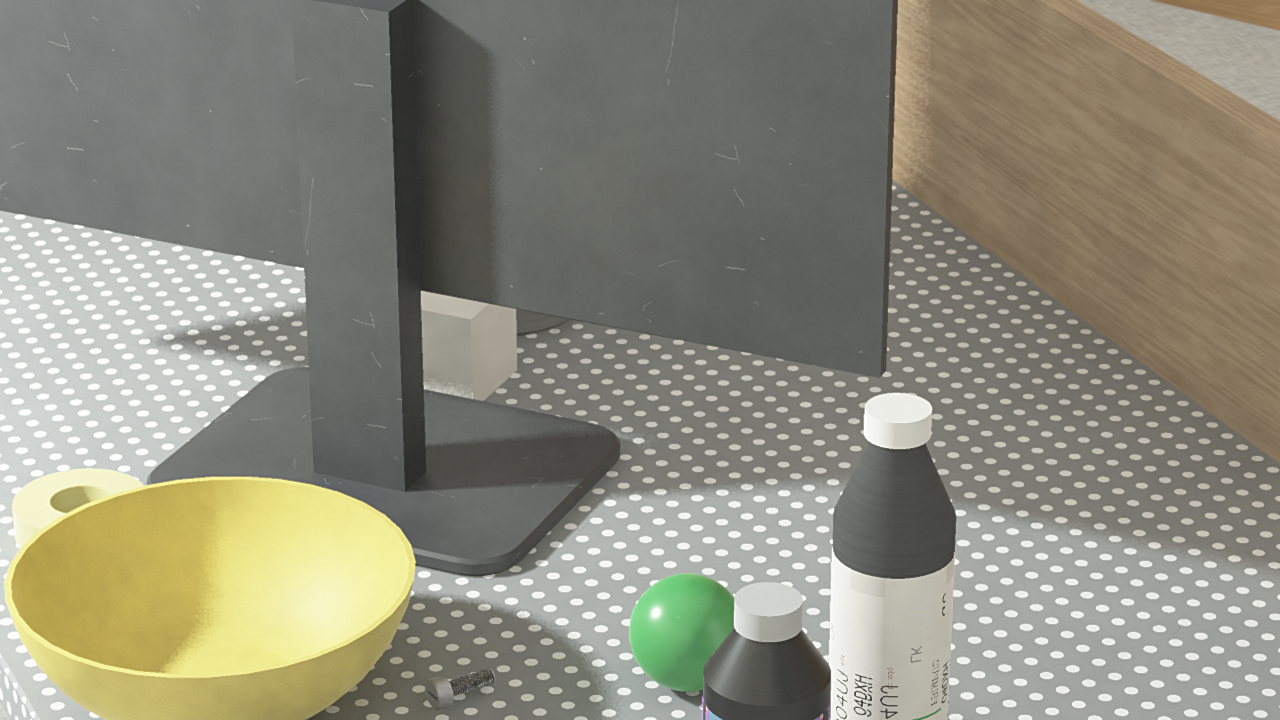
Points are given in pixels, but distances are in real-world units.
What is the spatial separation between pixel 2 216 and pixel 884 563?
32.98 inches

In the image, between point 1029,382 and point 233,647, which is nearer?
point 233,647

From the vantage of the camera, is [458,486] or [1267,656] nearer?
[1267,656]

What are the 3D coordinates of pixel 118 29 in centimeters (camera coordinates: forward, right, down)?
(186.0, -27.5, -17.4)

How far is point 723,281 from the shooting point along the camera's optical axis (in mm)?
1769

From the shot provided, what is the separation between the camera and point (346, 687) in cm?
164.7

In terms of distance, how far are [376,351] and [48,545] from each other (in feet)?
0.713

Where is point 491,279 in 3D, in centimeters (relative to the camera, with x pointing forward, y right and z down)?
(182.7, -7.7, -4.2)

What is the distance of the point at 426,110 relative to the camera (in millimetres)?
1801

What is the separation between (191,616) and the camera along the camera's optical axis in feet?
5.751

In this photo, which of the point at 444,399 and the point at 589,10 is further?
the point at 444,399

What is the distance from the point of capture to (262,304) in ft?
6.915

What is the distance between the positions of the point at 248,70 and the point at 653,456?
30.8cm

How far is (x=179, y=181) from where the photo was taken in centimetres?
188.4

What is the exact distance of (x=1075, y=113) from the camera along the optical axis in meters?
2.051

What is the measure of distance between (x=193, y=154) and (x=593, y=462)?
10.62 inches

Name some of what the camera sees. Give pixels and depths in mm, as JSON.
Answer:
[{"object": "bolt", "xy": [447, 689], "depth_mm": 1688}, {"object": "monitor", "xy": [473, 196], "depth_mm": 1810}]

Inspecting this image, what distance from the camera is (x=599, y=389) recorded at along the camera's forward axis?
2005 millimetres
